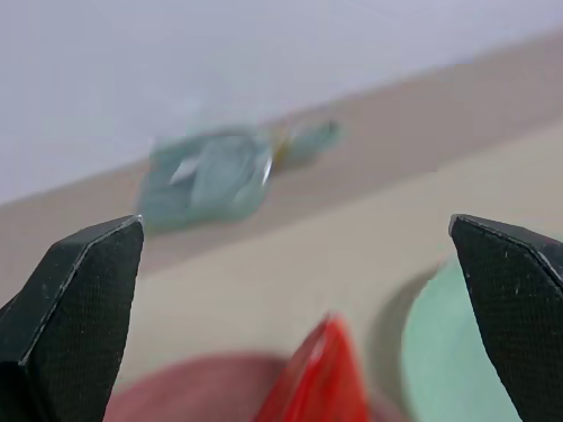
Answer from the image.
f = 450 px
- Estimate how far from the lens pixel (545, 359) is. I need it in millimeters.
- 72 mm
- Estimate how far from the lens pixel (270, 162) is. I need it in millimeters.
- 464 mm
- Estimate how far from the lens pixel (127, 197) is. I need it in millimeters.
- 442 mm
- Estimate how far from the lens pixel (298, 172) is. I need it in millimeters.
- 450 mm
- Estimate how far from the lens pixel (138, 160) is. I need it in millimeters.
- 512 mm
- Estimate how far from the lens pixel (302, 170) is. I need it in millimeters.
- 453 mm
